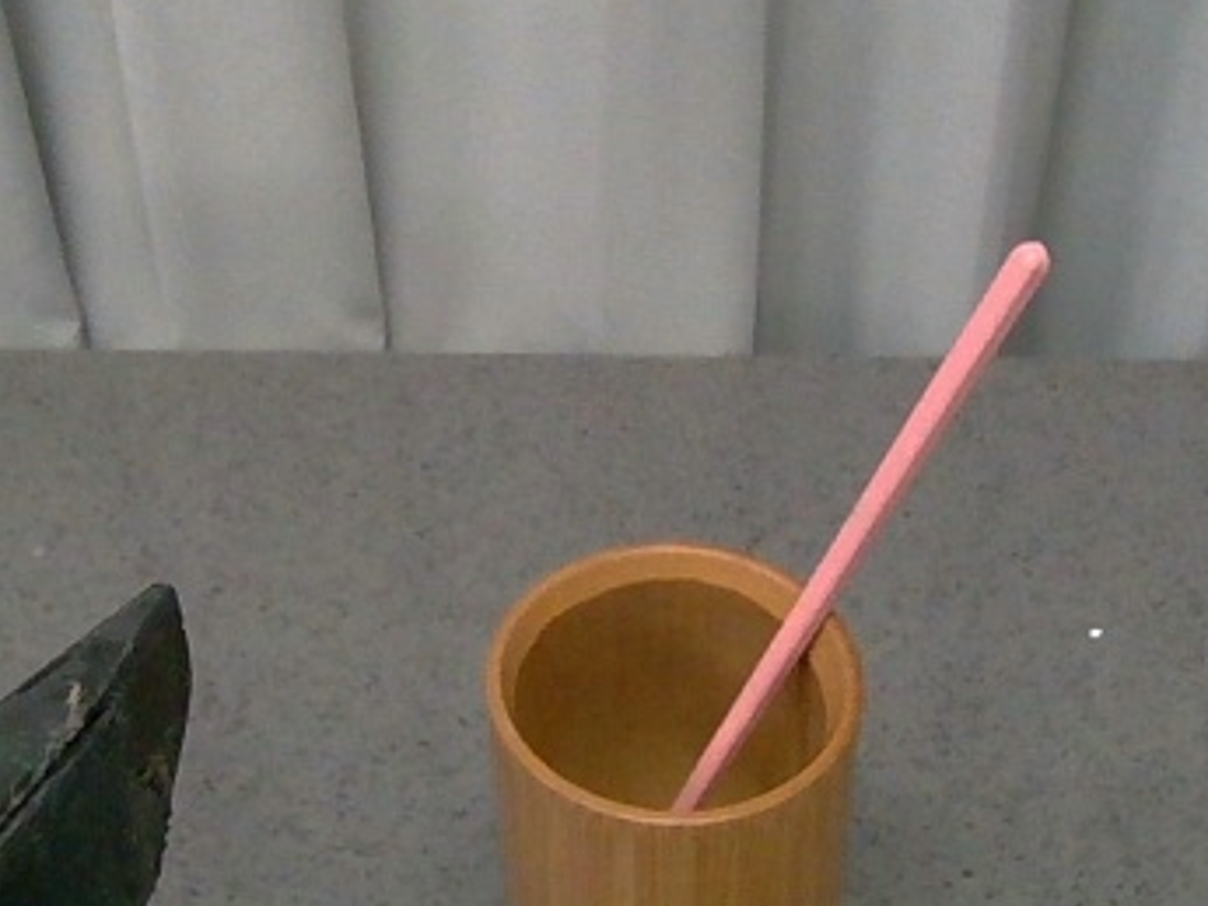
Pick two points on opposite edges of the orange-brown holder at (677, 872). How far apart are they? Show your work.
Real size ≈ 7.0 cm
Edges: (505, 839), (842, 839)
Size in pixels = 842 - 505 = 337 px
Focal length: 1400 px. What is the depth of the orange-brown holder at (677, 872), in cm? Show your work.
Depth = focal length · real size / size in pixels = 1400 · 7.0 / 337 = 29.1 cm
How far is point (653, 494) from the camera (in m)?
0.546
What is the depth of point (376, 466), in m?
0.562
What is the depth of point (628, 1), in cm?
54.2
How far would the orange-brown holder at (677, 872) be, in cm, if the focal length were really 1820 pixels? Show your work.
Depth = focal length · real size / size in pixels = 1820 · 7.0 / 337 = 37.8 cm
